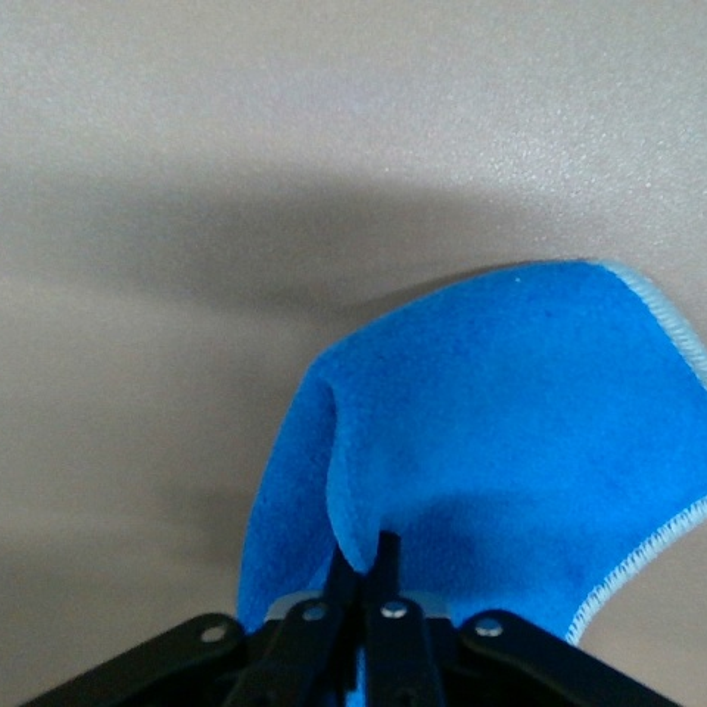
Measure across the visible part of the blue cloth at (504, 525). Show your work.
Physical size ≈ 10.6 cm
Opposite edges: (363, 329), (581, 631)
Size in the image = √((581 − 363)² + (631 − 329)²) = 372 px
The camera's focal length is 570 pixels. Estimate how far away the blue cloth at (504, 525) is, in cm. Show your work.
Depth = focal length × physical size ÷ size in the image = 570 × 10.6 ÷ 372 = 16.2 cm
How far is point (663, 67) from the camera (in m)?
0.137
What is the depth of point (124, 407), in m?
0.172
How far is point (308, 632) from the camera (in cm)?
10.9
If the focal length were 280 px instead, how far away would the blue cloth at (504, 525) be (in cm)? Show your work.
Depth = focal length × physical size ÷ size in the image = 280 × 10.6 ÷ 372 = 8.0 cm
